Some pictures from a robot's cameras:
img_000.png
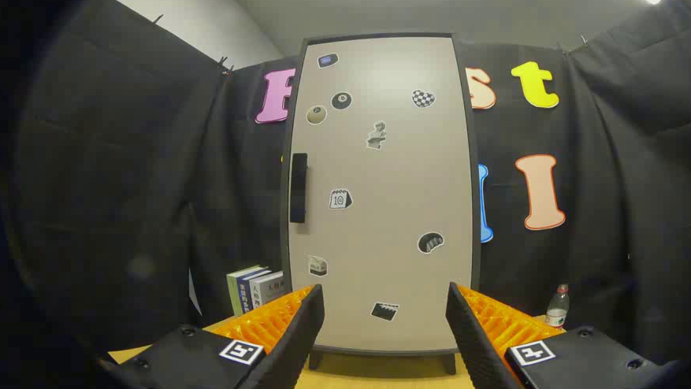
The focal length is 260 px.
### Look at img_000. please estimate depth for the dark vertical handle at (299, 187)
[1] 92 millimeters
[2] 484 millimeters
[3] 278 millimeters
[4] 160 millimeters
[2] 484 millimeters

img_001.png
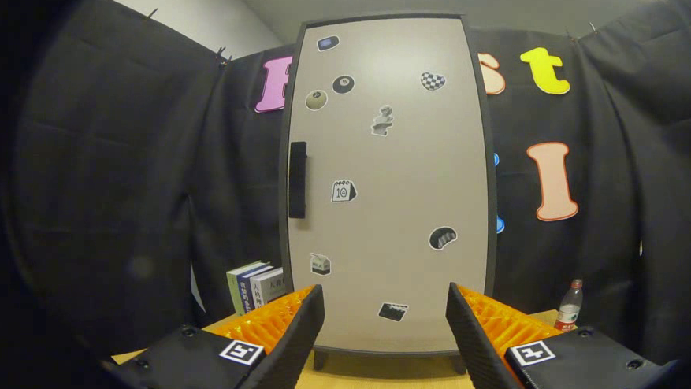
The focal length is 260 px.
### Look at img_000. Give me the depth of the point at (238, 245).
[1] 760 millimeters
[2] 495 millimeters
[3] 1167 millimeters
[3] 1167 millimeters

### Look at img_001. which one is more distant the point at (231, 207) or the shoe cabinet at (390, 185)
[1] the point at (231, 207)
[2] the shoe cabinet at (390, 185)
[1] the point at (231, 207)

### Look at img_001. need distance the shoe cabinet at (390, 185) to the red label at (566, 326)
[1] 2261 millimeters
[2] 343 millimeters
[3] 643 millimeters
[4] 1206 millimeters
[3] 643 millimeters

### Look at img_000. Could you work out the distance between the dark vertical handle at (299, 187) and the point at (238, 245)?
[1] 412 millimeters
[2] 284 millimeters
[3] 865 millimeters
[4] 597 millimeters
[3] 865 millimeters

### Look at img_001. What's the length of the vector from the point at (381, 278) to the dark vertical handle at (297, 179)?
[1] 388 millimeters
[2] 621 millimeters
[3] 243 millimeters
[3] 243 millimeters

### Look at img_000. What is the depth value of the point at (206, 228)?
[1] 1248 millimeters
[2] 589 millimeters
[1] 1248 millimeters

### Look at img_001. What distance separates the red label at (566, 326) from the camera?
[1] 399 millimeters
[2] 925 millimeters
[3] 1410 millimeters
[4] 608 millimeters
[1] 399 millimeters

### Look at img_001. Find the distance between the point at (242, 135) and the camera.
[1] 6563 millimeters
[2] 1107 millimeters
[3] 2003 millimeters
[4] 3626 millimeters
[2] 1107 millimeters

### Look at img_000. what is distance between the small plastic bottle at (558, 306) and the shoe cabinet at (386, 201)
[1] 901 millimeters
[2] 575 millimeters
[2] 575 millimeters

